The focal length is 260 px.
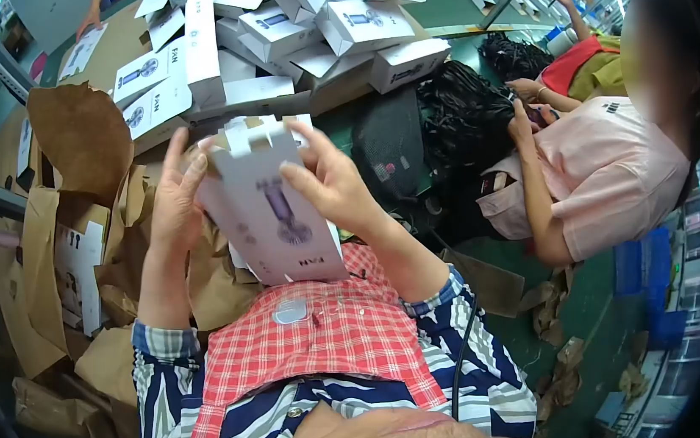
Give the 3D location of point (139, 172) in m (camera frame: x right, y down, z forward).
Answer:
(-0.327, -0.067, 0.305)

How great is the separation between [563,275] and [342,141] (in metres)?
2.200

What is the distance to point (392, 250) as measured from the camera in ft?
0.909

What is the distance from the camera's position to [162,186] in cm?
23.4

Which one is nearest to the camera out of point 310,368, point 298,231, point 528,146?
point 310,368

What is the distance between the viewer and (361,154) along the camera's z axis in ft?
1.751

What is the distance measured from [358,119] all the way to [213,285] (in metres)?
0.475

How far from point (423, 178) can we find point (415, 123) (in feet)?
0.424

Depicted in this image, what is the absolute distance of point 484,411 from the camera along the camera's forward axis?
143 mm

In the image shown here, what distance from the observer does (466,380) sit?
0.180 m

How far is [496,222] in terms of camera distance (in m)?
0.587

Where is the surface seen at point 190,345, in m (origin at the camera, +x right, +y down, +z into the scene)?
(-0.213, 0.177, 0.279)

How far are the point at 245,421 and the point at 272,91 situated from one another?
48.4cm

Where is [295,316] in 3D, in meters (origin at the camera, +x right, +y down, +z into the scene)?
(-0.064, 0.119, 0.297)

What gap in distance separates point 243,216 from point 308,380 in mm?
207

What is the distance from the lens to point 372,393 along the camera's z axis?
0.625ft

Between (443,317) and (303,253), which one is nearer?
(443,317)

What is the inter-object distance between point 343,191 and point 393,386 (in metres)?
0.184

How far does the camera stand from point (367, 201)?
25.3 cm

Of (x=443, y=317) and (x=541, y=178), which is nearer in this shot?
(x=443, y=317)

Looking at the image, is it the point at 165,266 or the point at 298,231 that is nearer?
the point at 165,266

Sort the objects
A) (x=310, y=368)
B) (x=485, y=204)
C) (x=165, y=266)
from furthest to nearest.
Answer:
(x=485, y=204), (x=165, y=266), (x=310, y=368)

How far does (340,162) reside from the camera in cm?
24.4
